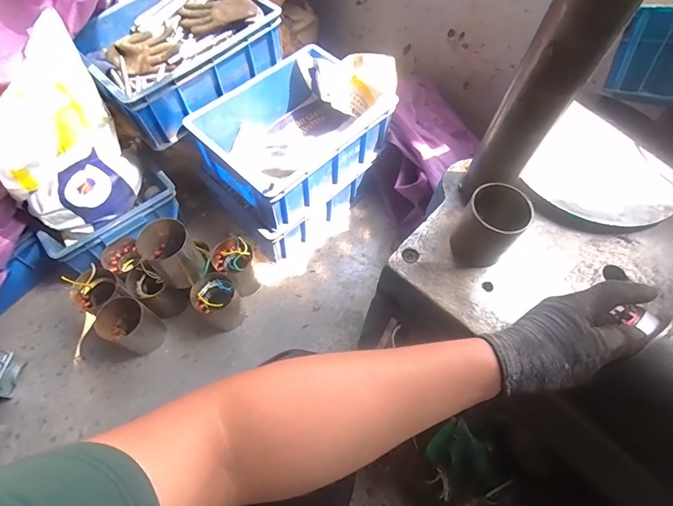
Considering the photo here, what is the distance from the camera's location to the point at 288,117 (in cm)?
99.6

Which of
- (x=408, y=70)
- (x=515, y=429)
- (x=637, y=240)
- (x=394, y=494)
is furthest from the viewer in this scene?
(x=408, y=70)

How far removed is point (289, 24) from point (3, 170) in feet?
2.708

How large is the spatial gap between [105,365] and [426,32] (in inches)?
46.25

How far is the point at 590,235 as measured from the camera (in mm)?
515

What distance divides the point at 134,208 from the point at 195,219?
0.181m

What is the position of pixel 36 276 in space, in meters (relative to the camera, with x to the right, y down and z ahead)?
(-0.707, 0.055, 0.890)

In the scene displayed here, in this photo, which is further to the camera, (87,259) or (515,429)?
(87,259)

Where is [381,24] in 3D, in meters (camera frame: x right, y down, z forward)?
(0.134, -0.683, 1.127)

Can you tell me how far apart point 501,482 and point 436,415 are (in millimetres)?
520

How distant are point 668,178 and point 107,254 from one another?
1058 millimetres

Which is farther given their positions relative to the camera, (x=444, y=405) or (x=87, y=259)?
(x=87, y=259)

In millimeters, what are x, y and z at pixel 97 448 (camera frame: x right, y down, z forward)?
(-145, 119, 230)

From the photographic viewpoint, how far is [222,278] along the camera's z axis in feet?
2.729

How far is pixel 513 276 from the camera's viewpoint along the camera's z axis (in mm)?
483

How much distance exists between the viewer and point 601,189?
0.530 metres

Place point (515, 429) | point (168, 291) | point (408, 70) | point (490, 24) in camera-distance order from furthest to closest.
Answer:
point (408, 70) > point (490, 24) > point (168, 291) > point (515, 429)

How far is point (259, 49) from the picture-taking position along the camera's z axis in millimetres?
848

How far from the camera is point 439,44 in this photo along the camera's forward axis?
3.471 ft

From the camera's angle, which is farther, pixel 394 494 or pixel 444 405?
pixel 394 494

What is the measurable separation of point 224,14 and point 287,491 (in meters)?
0.919

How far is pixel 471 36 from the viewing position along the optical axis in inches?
38.70

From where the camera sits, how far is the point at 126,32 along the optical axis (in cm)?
86.9
